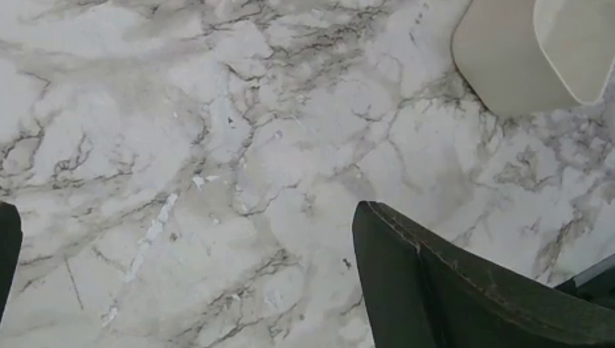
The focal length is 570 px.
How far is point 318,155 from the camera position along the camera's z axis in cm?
41.4

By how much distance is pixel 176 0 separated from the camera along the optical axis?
1.153ft

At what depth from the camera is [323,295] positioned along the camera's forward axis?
1.335 feet

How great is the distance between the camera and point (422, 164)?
47.9cm

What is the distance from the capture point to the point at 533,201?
1.860 ft

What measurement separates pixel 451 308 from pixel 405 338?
0.95 inches

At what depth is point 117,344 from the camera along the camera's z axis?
1.029 feet

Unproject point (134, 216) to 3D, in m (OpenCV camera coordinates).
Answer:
(-0.101, 0.025, 0.325)

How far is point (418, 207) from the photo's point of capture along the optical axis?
472mm

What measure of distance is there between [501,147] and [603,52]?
0.113 meters

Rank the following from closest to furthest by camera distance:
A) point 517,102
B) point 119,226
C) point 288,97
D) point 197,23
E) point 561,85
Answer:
1. point 119,226
2. point 197,23
3. point 288,97
4. point 561,85
5. point 517,102

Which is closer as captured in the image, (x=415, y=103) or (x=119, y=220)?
(x=119, y=220)

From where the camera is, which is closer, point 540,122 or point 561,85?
point 561,85

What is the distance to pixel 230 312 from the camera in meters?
0.361

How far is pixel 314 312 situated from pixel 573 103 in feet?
0.858

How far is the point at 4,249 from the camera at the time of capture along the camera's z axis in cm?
12.6

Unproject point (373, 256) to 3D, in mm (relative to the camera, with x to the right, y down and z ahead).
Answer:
(15, 19, 139)

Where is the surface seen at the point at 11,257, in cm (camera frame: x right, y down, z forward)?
(-7.3, 2.1, 13.3)

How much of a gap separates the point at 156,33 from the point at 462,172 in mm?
290

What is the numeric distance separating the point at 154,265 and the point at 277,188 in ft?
0.330

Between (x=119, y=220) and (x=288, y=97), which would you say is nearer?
(x=119, y=220)

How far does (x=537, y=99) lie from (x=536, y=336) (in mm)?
451

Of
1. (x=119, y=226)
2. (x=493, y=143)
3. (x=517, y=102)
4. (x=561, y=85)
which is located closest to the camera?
(x=119, y=226)
